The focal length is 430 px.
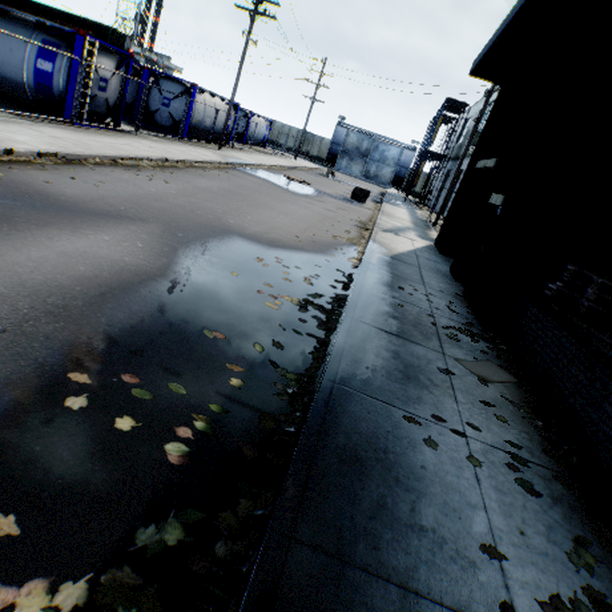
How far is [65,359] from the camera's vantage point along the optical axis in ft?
11.8

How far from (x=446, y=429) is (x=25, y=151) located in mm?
9896

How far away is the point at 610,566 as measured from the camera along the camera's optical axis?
3173 mm

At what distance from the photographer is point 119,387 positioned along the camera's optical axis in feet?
11.5

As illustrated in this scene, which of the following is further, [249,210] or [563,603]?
[249,210]

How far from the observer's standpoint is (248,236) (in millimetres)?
9191

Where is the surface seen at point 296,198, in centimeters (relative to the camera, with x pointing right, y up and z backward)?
(-39, 444, -1718)

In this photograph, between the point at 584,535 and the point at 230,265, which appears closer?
the point at 584,535

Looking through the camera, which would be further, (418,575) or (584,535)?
(584,535)

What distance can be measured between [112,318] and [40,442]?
1781mm

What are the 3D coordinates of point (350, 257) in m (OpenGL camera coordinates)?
(1.12, 1.24, -10.52)

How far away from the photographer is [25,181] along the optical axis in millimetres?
7632

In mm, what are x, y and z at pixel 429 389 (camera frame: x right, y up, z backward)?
(1378, -909, -4809)

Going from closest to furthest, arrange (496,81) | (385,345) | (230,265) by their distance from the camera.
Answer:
(385,345), (230,265), (496,81)

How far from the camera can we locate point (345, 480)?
3079 mm

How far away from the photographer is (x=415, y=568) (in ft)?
8.58

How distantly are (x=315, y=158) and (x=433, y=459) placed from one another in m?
59.9

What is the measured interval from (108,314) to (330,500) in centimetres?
295

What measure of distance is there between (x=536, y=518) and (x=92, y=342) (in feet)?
13.0

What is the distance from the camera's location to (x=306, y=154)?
5934cm

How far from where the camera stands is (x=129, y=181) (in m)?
10.3

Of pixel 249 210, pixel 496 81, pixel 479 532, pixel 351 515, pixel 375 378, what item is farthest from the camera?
pixel 496 81

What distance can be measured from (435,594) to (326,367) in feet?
7.43
